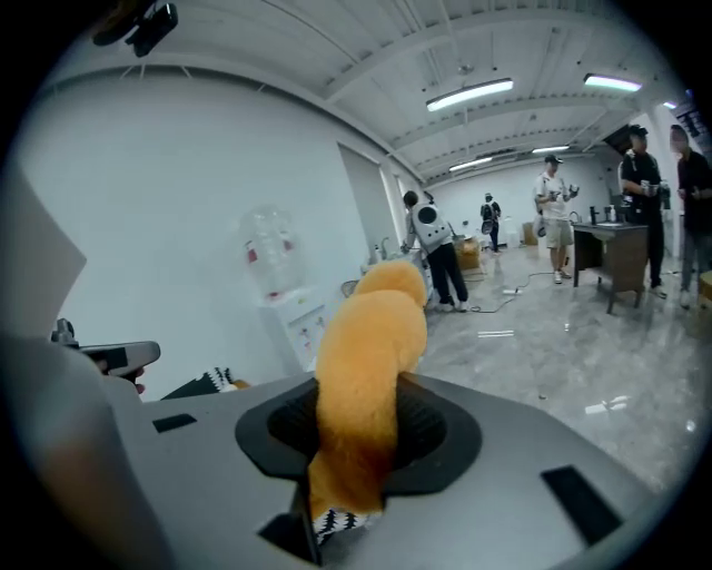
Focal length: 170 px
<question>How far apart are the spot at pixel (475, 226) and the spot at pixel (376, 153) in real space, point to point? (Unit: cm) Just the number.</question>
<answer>374</answer>
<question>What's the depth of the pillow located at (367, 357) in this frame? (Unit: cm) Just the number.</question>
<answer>9</answer>
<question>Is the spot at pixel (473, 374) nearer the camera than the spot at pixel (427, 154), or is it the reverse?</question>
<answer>spot at pixel (473, 374)</answer>
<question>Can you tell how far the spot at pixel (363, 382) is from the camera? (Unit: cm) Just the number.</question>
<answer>8</answer>
